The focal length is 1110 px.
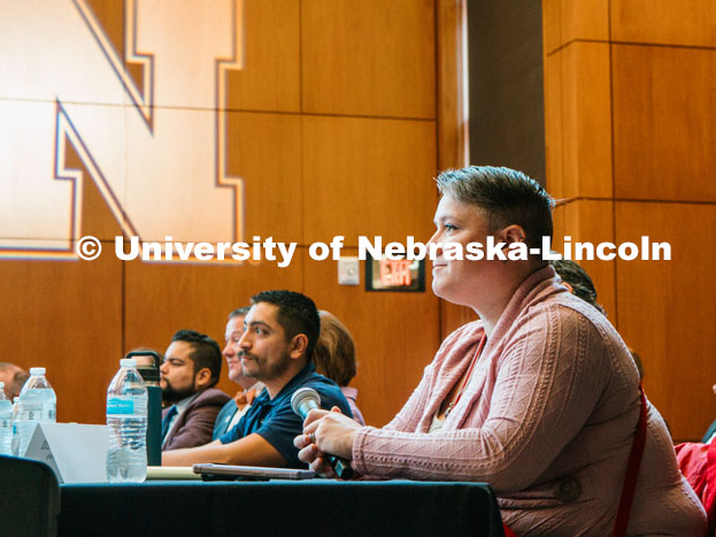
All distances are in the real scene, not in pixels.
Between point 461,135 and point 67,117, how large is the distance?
7.44 feet

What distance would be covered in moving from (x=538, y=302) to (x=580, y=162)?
338 centimetres

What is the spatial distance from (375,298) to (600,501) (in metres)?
4.60

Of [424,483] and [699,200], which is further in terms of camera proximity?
[699,200]

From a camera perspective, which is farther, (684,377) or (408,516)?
(684,377)

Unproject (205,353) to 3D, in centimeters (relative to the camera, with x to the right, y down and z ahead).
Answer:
(-65, 36, 471)

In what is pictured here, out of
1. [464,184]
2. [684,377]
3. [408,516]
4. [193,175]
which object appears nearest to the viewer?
[408,516]

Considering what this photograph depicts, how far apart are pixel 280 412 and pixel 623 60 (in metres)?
3.19

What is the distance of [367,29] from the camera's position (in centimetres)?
659

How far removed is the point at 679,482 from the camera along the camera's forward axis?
194 centimetres

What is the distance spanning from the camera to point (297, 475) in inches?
74.7

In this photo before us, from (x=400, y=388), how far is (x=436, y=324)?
1.43 feet

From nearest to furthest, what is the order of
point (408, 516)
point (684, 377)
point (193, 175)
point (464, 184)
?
point (408, 516)
point (464, 184)
point (684, 377)
point (193, 175)

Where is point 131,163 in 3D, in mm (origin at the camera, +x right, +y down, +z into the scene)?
(-1263, -584, 6186)

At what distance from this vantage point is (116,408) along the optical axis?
211 cm

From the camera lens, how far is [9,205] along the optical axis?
5991mm

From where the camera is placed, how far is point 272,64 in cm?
643

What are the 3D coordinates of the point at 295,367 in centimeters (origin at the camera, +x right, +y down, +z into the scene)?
(-18, 28, 319)

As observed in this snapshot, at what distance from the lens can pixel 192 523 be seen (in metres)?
1.56

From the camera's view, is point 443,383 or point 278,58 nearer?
point 443,383

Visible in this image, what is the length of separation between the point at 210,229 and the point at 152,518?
15.7ft

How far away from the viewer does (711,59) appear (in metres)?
5.52

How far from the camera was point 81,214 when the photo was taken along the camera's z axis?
6088 mm
